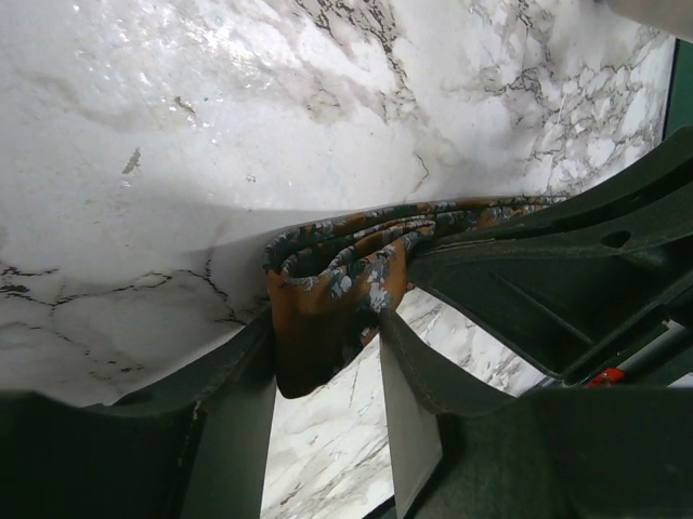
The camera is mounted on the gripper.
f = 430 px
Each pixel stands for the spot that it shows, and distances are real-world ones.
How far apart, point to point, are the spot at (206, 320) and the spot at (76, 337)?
3.8 cm

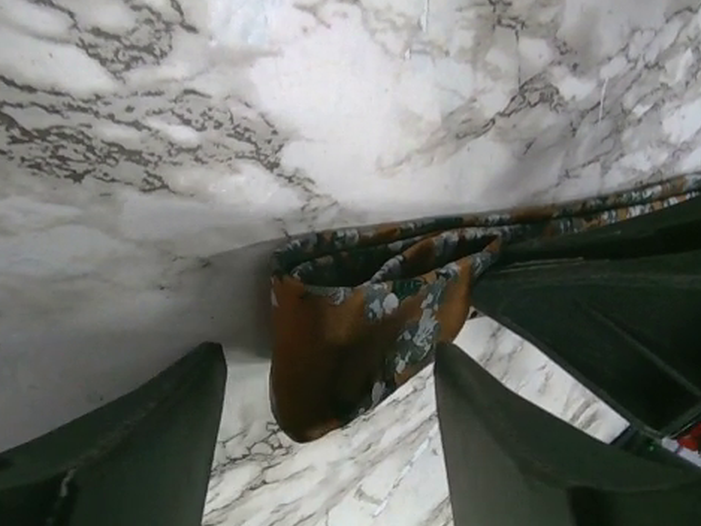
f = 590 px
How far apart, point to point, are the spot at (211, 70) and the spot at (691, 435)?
18.5 cm

